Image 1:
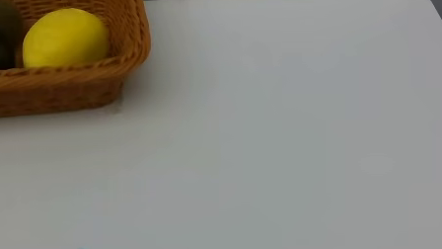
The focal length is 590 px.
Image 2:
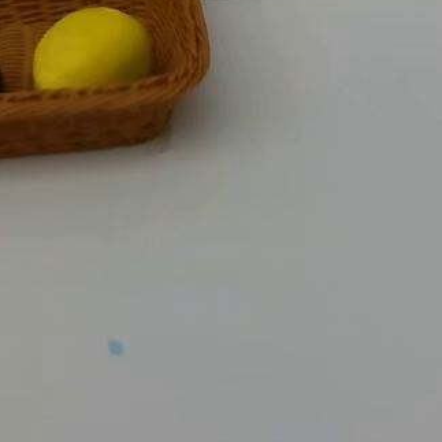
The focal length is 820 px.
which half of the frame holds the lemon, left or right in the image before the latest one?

Left

